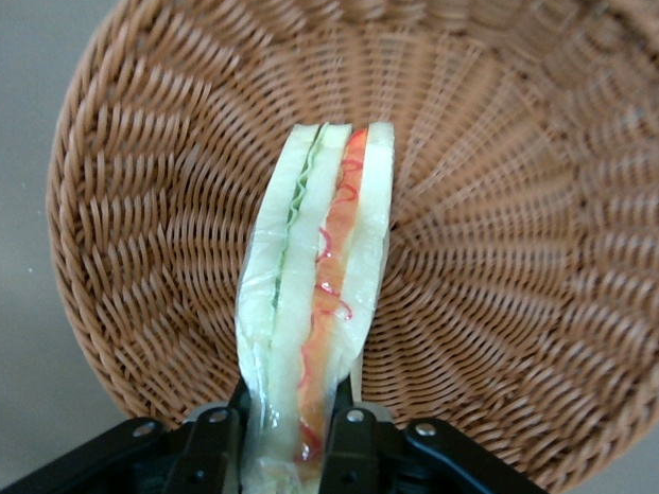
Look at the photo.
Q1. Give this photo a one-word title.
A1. Lunchtime

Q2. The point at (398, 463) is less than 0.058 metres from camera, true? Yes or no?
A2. no

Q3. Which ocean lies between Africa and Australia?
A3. The Indian Ocean

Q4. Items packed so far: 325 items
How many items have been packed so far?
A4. 325 items have been packed so far.

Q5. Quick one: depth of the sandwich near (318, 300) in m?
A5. 0.142 metres

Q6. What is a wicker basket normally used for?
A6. It is normally used for holding, storing or carrying things.

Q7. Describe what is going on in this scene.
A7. A black gripper is holding a sandwich in clear plastic wrap, with layers of white, green and orange-red showing. Behind it is a round brown woven basket on a plain grey surface.

